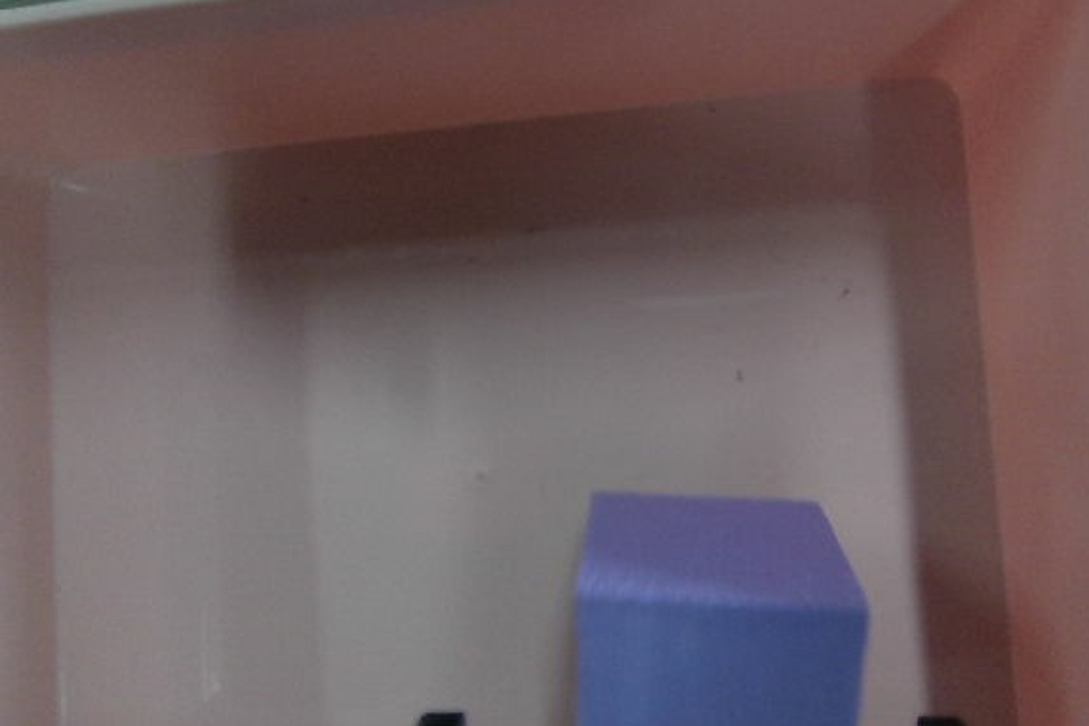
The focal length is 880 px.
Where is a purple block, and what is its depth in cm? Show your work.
Pixel: (720, 608)
Edge pixels: (577, 610), (865, 610)
Apparent span = 865 - 577 = 288 px
Physical span ≈ 6.7 cm
Distance = focal length · physical span / apparent span = 880 · 6.7 / 288 = 20.5 cm
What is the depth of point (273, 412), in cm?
28.6
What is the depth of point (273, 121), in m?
0.269
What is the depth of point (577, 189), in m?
0.275
